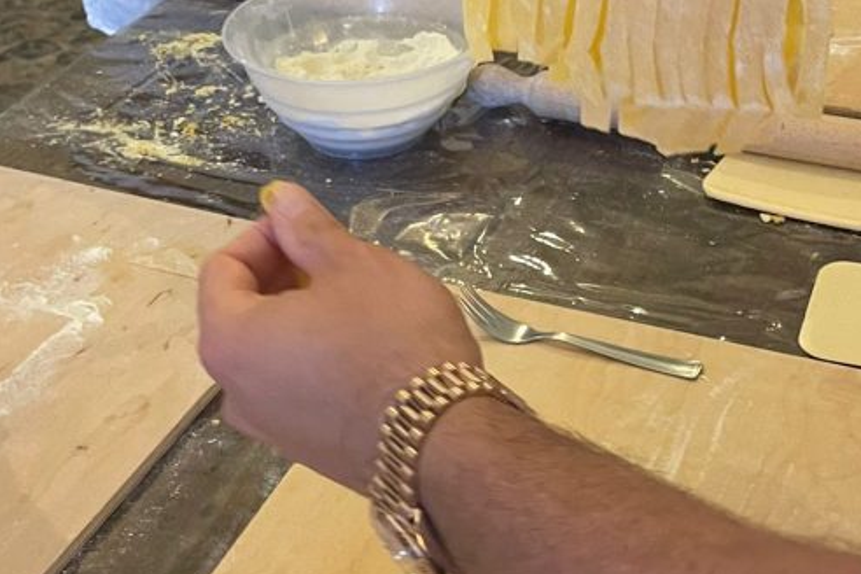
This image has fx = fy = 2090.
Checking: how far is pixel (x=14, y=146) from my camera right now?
About 173.3 centimeters.
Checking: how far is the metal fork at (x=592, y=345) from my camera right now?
About 141.8 centimeters.
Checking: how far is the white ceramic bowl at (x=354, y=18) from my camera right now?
About 181.9 centimeters.
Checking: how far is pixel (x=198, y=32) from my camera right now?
About 191.0 centimeters.
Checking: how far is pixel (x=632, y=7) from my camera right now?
About 139.6 centimeters.
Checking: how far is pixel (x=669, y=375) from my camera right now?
About 139.6 centimeters.
